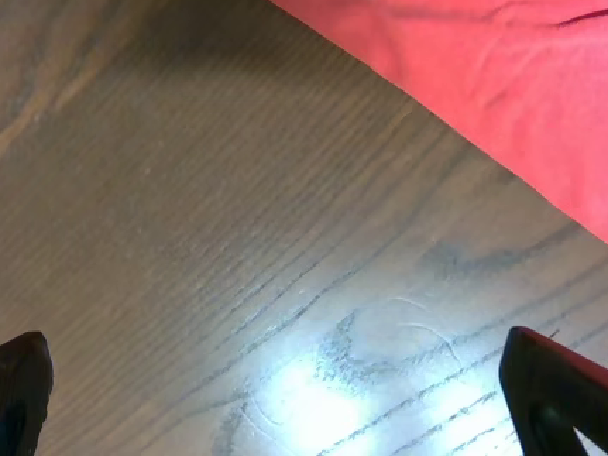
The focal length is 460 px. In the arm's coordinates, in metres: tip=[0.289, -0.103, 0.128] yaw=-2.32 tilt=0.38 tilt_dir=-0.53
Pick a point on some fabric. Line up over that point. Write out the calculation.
Fabric: at (556, 45)
Spot straight below the gripper: (297, 252)
Offset right in the picture ~ 0.120 m
Offset up in the picture ~ 0.099 m
Picture right, in the arm's axes = (cos(yaw), sin(yaw)) = (cos(-2.32), sin(-2.32)) = (-0.681, -0.732)
Picture up, in the arm's axes = (-sin(yaw), cos(yaw)) = (0.732, -0.681)
Move = offset right * picture right + offset up * picture up = 0.120 * (-0.681, -0.732) + 0.099 * (0.732, -0.681) = (-0.009, -0.155) m
Target = tip + move = (0.289, -0.103) + (-0.009, -0.155) = (0.280, -0.258) m
Length of the move = sqrt((-0.009)**2 + (-0.155)**2) = 0.155 m
Already lined up (within 0.02 m)? 0.155 >= 0.02, so no
